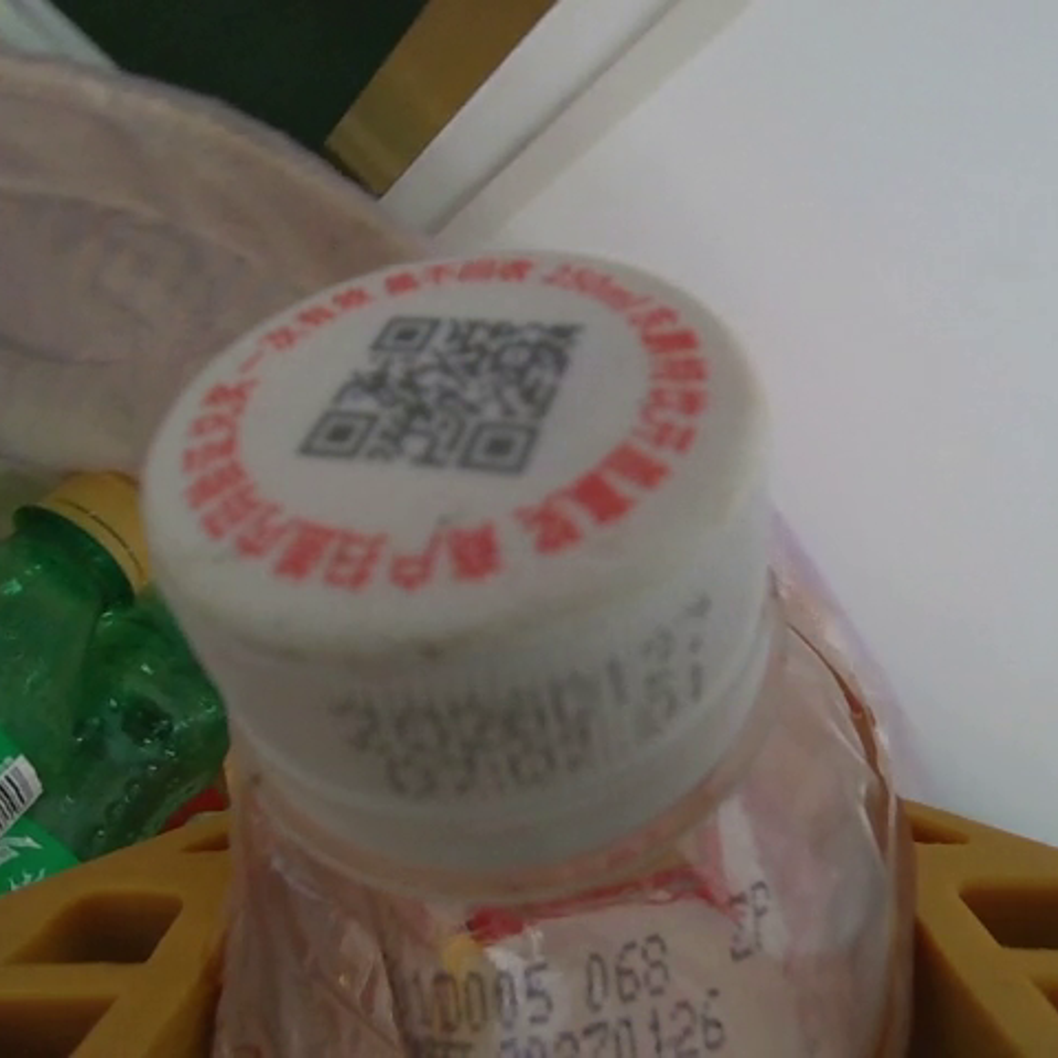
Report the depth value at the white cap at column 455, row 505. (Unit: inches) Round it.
around 2 inches
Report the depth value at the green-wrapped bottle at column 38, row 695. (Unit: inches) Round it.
around 7 inches
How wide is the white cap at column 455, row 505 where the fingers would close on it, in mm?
around 39 millimeters
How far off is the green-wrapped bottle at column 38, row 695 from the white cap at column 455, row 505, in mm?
around 162 millimeters
